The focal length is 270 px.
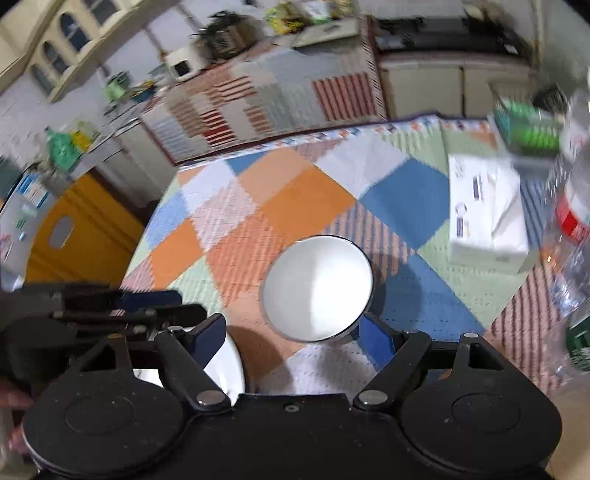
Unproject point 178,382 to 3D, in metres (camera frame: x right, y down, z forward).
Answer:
(-0.029, 0.032, 0.062)

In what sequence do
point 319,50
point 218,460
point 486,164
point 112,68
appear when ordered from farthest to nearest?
1. point 112,68
2. point 319,50
3. point 486,164
4. point 218,460

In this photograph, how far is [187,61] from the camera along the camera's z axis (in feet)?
3.738

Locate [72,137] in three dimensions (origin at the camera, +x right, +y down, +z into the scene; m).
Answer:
(-1.890, -1.031, 1.632)

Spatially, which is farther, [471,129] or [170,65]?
[170,65]

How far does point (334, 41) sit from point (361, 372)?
112.9 cm

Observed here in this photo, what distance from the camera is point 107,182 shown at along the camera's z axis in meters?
0.615

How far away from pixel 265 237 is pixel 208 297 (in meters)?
0.122

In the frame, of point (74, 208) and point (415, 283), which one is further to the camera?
point (74, 208)

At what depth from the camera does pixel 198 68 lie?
1192 mm

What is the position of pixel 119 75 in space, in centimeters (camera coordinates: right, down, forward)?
(-127.4, -133.3, 139.1)

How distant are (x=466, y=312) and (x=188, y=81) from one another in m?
1.602

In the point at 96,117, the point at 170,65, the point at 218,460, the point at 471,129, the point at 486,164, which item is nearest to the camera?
the point at 218,460

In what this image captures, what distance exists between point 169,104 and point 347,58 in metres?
0.965

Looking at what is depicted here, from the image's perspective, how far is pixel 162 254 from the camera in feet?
1.606

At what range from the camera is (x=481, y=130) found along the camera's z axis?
34.9 cm

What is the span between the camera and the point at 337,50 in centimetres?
86.6

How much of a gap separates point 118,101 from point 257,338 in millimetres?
2343

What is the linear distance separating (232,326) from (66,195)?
0.610 m

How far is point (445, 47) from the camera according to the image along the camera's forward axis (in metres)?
0.749

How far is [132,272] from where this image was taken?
1.664 ft

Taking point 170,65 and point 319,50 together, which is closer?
point 319,50

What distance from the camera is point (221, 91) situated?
114.0 centimetres
